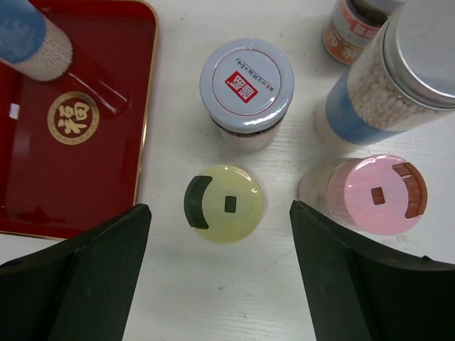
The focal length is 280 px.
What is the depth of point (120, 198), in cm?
27.4
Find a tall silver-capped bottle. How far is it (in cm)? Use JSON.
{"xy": [419, 49], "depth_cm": 12.1}
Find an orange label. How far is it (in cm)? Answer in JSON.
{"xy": [352, 25], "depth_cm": 21.6}
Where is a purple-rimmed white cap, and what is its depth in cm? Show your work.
Pixel: (247, 82)
Endpoints: (227, 43), (269, 128)
Size in pixels = √((269 − 227)² + (128 − 43)²) = 95 px
True size ≈ 6.2 cm
Distance = focal length × true size ÷ size in pixels = 280 × 6.2 ÷ 95 = 18.3 cm
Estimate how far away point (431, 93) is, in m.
0.121
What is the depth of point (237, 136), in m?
0.202
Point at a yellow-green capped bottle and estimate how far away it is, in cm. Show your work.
Pixel: (239, 212)
Endpoints: (183, 203), (261, 203)
Size in pixels = 261 − 183 = 78 px
True size ≈ 4.6 cm
Distance = focal length × true size ÷ size in pixels = 280 × 4.6 ÷ 78 = 16.5 cm
